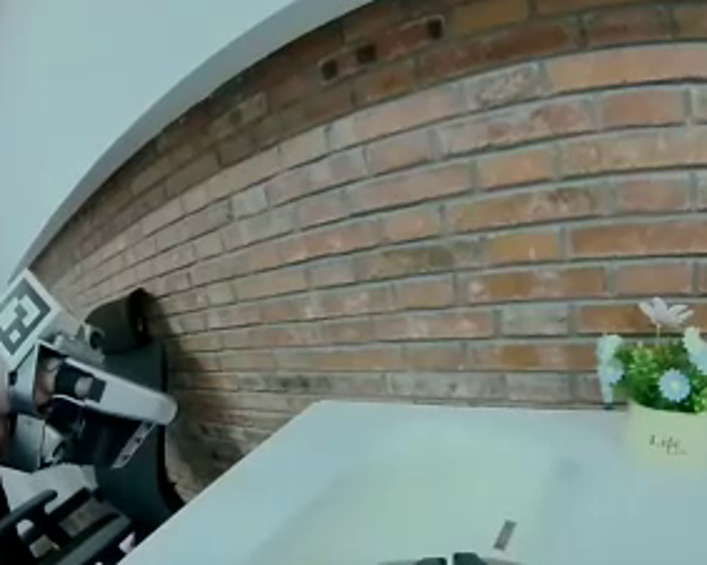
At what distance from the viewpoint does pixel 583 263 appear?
491 mm

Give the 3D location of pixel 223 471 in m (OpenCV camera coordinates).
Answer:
(-0.493, 0.643, 1.261)

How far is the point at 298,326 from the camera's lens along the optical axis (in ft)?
2.77

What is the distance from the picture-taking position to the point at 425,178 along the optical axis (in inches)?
24.00

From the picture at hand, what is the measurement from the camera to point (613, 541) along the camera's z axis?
26.4 centimetres

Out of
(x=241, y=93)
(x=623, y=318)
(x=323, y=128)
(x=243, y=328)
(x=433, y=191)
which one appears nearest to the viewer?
(x=623, y=318)

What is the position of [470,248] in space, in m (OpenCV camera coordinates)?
(0.182, -0.058, 0.588)

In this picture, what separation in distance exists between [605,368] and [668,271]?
0.601 feet

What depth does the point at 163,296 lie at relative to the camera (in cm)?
114.9

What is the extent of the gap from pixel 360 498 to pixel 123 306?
96.3 centimetres

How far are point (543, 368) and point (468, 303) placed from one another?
16.6cm

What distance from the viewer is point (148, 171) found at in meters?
1.05

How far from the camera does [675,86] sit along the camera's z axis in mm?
376

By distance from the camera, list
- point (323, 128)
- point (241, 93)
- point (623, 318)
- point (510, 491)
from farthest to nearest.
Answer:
point (241, 93) > point (323, 128) > point (623, 318) > point (510, 491)

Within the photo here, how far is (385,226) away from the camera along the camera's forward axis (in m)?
0.67

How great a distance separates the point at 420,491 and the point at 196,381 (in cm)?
92.9

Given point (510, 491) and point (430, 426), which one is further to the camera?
point (430, 426)

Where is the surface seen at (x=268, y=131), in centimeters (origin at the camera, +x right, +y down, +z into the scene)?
(-17.2, -29.8, 77.5)

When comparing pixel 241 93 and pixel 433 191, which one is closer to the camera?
pixel 433 191

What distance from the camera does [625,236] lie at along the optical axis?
0.45m

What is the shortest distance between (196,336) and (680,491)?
1164mm

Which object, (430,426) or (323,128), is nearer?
(430,426)

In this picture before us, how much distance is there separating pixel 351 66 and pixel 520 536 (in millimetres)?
741
